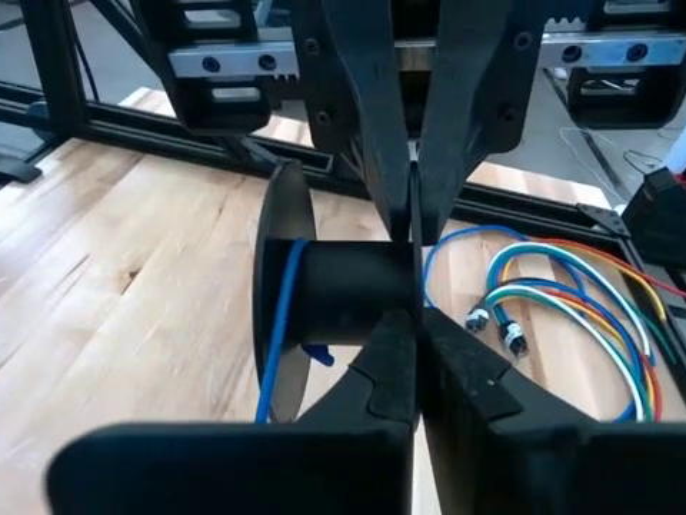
Question: Find the distance between the surface at (52,365) and the camera. Give it in cm. Roughly is fine.
Answer: 36 centimeters

Question: please estimate depth for the surface at (56,398)
Give it in cm. Roughly is fine.
Answer: 34 centimeters

Question: How much distance separates the camera from the surface at (32,239) in cm? Roughly is fine.
Answer: 46 centimeters

Question: How far off is the surface at (202,92) from whoever took this picture in cm? Roughly is fine.
Answer: 18 centimeters

Question: Is the surface at (255,183) at less than 100 centimeters from the camera?
Answer: yes

